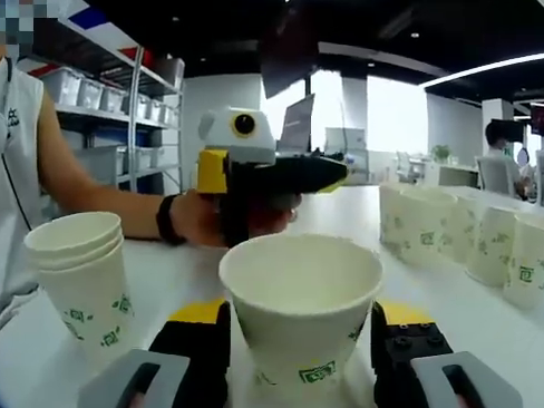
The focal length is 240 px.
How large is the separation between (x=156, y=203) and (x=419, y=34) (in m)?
4.127

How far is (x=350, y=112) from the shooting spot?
4.580m

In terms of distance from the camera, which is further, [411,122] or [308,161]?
[411,122]

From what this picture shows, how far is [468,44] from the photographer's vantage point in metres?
2.092

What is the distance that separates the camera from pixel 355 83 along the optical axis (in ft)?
14.709

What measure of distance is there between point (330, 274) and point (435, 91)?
6478 mm

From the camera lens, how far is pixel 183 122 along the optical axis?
4.618 metres

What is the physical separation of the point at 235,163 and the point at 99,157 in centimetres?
136.4

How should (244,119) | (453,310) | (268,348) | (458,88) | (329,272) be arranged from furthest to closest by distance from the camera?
(458,88), (244,119), (453,310), (329,272), (268,348)

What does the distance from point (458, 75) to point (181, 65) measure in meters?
4.972

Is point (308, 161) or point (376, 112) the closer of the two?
point (308, 161)

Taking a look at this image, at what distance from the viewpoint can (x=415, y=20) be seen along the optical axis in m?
2.105

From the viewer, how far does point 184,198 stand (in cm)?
29.9

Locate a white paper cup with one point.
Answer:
[301, 311]

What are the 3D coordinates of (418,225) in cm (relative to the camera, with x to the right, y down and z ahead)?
(16.0, 2.5, 22.4)

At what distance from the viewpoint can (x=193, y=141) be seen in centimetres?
468.2

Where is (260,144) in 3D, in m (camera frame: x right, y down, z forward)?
(-0.014, -0.066, 0.257)

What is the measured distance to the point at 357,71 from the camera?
14.313 feet
